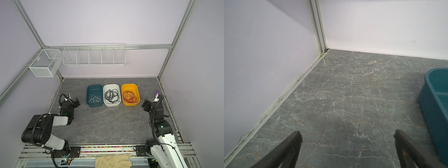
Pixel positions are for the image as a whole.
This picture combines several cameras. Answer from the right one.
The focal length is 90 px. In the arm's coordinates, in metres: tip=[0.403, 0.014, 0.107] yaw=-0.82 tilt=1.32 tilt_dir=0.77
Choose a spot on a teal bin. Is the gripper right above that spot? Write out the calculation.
Teal bin: pixel (430, 104)
Spot straight below the gripper: (348, 161)
Offset right in the picture ≈ 0.149 m
Offset up in the picture ≈ 0.063 m
Picture right, in the arm's axes = (cos(yaw), sin(yaw)) = (cos(-0.82), sin(-0.82)) = (0.682, -0.731)
Picture up, in the arm's axes = (-sin(yaw), cos(yaw)) = (0.731, 0.682)
Move = offset right × picture right + offset up × picture up = 0.149 × (0.682, -0.731) + 0.063 × (0.731, 0.682) = (0.148, -0.066) m
New position = tip + move = (0.403, 0.014) + (0.148, -0.066) = (0.551, -0.052) m
Distance to move = √(0.148² + (-0.066)²) = 0.162 m
Lined up (within 0.02 m)? 0.162 ≥ 0.02, so no
